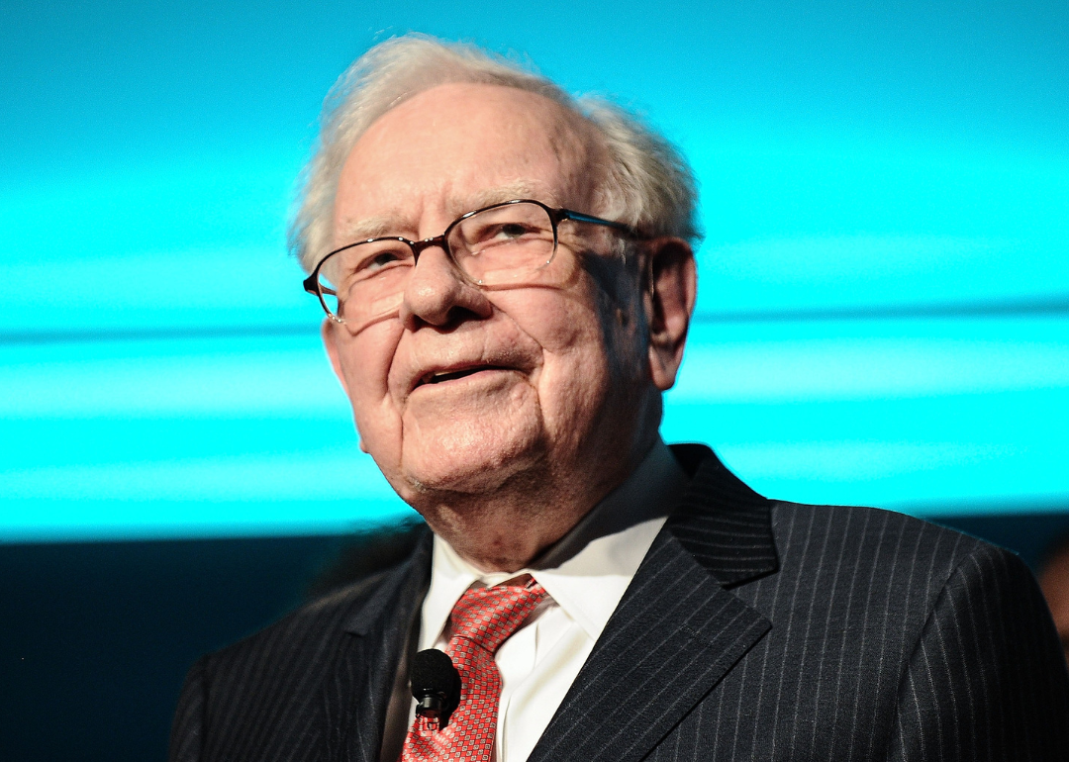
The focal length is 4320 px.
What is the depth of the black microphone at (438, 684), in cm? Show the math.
Opposite edges: (433, 648), (440, 729)
Physical size parallel to the image plane ≈ 3.4 cm
Size in pixels = sqrt((440 - 433)^2 + (729 - 648)^2) = 81 px
Distance = focal length * physical size / size in pixels = 4320 * 3.4 / 81 = 181.3 cm
